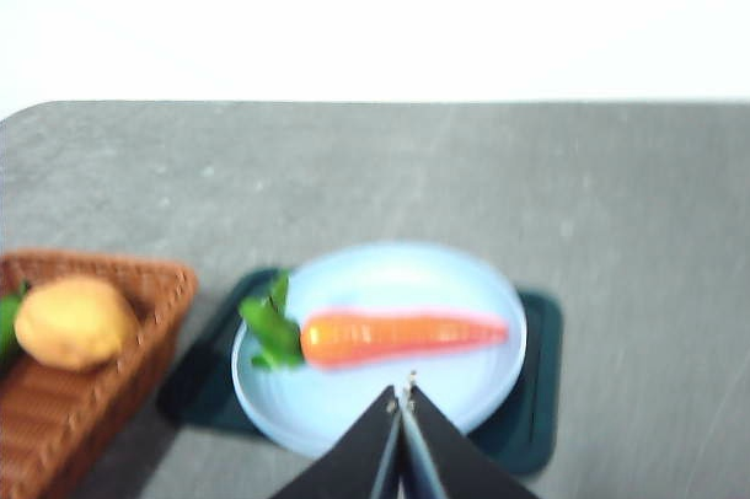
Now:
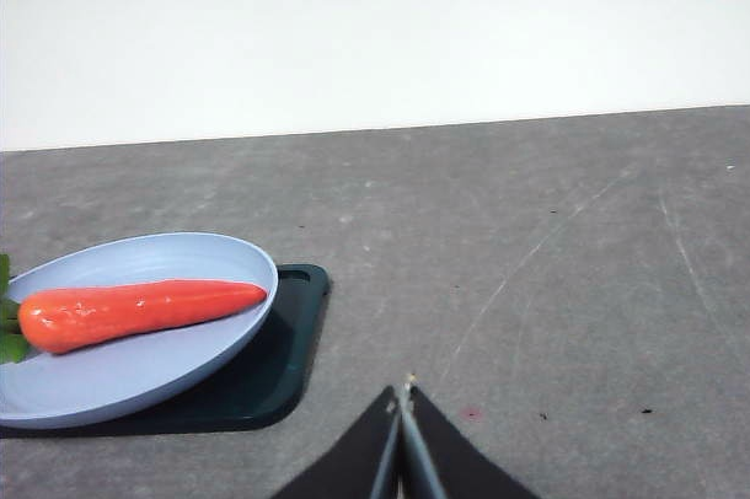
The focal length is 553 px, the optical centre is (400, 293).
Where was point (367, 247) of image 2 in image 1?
[594, 272]
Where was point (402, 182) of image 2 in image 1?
[625, 183]
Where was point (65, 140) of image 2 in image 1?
[275, 95]
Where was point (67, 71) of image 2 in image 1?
[283, 29]
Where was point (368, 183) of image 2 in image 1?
[586, 181]
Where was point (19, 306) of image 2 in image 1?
[301, 325]
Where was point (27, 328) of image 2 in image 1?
[307, 346]
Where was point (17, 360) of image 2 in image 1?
[292, 371]
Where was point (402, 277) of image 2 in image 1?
[639, 317]
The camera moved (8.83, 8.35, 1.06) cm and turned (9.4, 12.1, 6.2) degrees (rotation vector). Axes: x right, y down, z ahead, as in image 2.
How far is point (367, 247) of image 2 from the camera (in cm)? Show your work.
Same point in image 1: (594, 272)
Lens distortion: small
Corrected for the turn = (594, 272) rotated by (-9.4, -12.1, -6.2) degrees = (472, 348)
Parallax in x = 472 - 367 = 105 px
Pixels from centre = 472 - 400 = 72 px
Depth = (focal length * move right - pixels from centre * move ahead) / parallax = (553 * 8.83 - 72 * 1.06) / 105 = (4882.99 - 76.32) / 105 = 4806.67 / 105 = 45.8 cm
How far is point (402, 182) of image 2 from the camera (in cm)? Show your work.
Same point in image 1: (625, 183)
Lens distortion: small
Corrected for the turn = (625, 183) rotated by (-9.4, -12.1, -6.2) degrees = (488, 263)
Parallax in x = 488 - 402 = 86 px
Pixels from centre = 488 - 400 = 88 px
Depth = (focal length * move right - pixels from centre * move ahead) / parallax = (553 * 8.83 - 88 * 1.06) / 86 = (4882.99 - 93.28) / 86 = 4789.71 / 86 = 55.7 cm
